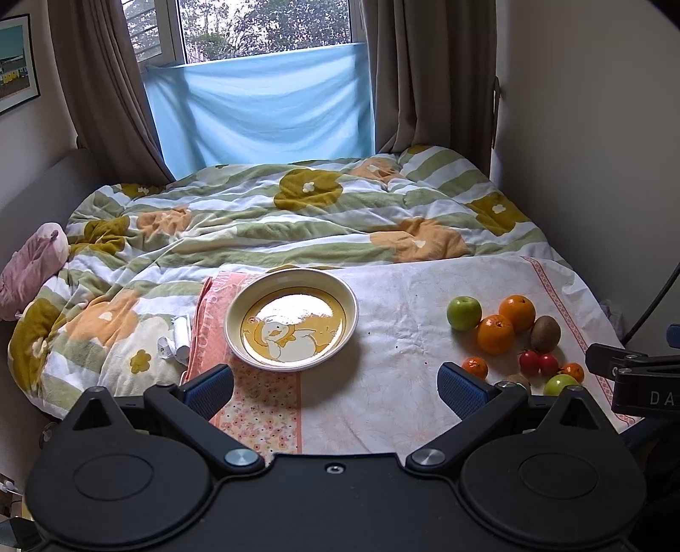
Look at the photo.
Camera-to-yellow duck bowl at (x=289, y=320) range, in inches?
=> 18.9
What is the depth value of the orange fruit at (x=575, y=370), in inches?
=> 13.5
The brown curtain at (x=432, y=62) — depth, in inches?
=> 40.7
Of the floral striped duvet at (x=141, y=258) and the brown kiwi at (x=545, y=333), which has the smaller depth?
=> brown kiwi
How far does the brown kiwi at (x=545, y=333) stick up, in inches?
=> 1.6
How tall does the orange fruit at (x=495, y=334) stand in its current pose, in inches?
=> 1.7
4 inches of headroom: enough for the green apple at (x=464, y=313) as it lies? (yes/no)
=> Yes
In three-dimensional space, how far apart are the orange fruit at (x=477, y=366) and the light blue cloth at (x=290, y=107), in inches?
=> 59.6
